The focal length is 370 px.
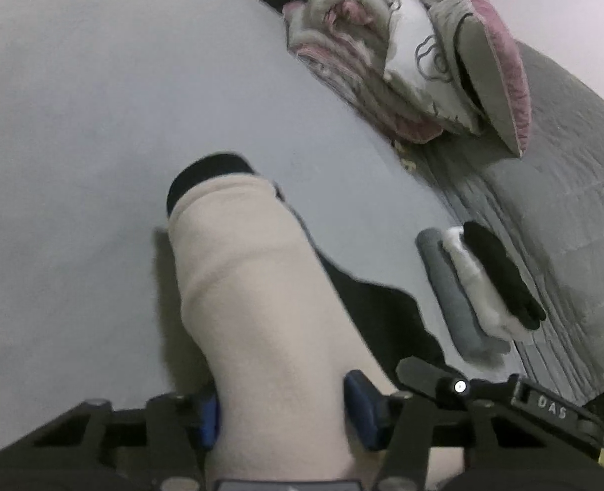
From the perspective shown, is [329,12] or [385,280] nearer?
[385,280]

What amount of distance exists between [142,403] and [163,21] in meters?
0.441

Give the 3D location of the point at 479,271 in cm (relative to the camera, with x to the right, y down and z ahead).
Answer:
(23.5, 3.0, 45.4)

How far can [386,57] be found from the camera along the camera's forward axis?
790 mm

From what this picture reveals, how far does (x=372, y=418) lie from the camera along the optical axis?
0.315ft

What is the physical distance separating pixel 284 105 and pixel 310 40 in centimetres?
49.1

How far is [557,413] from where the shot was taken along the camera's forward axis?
147 millimetres

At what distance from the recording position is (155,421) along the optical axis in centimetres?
7.9

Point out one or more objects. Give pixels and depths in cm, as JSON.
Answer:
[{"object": "grey quilted cover", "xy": [592, 198], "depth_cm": 70.6}, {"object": "pale blue bed sheet", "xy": [43, 138], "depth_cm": 15.7}]

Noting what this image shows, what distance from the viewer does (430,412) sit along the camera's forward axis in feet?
0.289

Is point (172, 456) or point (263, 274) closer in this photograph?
point (172, 456)

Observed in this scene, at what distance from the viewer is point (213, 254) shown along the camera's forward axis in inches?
5.46

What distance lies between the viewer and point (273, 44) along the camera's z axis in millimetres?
745

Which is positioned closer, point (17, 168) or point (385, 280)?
point (17, 168)

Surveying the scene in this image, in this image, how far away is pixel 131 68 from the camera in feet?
0.863

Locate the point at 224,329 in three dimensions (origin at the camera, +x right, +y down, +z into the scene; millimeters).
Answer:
(-27, 29, 124)

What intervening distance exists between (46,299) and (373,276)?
0.967 feet

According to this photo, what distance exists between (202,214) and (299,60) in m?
0.805
